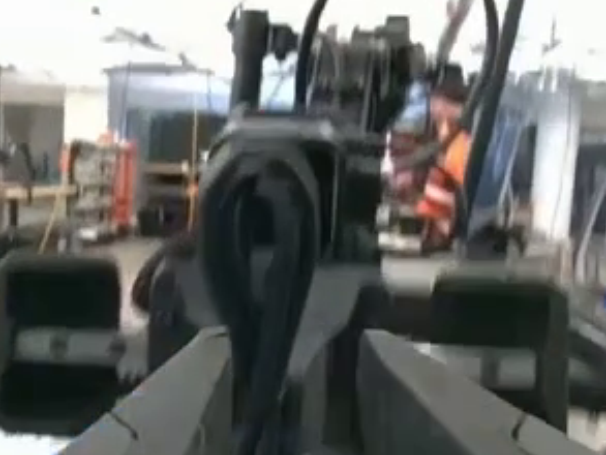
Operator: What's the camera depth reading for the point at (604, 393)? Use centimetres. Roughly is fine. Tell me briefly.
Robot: I'd say 77 cm.
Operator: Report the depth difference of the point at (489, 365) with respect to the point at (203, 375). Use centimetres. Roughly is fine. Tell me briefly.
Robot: The point at (489, 365) is farther by 14 cm.
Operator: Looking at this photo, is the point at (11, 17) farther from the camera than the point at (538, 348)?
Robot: yes
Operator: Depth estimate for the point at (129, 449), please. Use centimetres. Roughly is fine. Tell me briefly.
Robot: Depth: 6 cm.
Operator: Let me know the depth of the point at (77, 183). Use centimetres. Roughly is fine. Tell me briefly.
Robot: It's about 501 cm away.
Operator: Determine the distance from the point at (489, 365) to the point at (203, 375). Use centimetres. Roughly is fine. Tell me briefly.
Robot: That's roughly 16 cm.
